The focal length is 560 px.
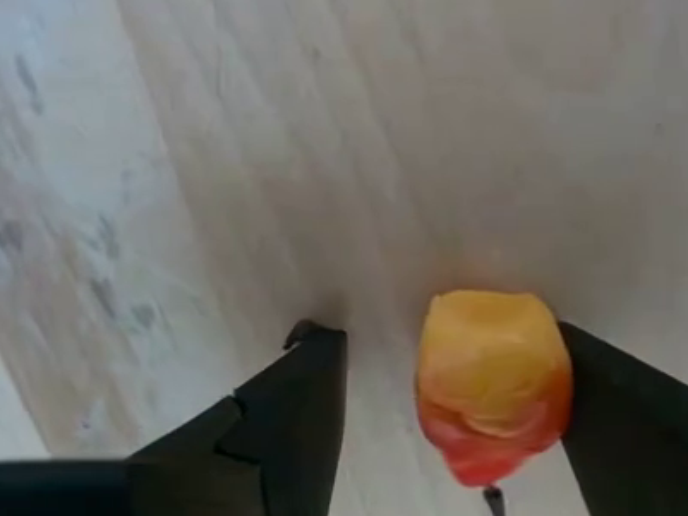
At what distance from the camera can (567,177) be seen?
3.68 inches

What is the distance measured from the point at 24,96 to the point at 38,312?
4.1cm

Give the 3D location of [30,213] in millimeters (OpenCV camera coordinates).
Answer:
(-56, -8, 105)

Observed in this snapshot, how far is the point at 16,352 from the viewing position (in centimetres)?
11.5

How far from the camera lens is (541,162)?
9.3 cm

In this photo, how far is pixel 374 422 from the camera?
0.114 meters

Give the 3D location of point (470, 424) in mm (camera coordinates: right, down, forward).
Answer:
(20, 26, 84)

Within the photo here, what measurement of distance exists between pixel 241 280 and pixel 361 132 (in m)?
0.035

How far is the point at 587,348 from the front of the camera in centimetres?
8.9

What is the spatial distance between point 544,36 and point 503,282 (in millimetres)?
43

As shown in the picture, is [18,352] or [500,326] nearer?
[500,326]

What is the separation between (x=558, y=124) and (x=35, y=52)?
88mm

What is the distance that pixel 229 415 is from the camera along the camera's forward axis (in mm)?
70

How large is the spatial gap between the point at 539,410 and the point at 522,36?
59mm

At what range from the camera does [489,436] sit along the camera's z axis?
0.084 m

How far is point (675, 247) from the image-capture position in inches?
3.78

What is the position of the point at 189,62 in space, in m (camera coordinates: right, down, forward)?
(-0.025, -0.032, 0.093)

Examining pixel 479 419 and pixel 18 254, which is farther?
pixel 18 254

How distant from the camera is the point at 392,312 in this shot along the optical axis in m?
0.105
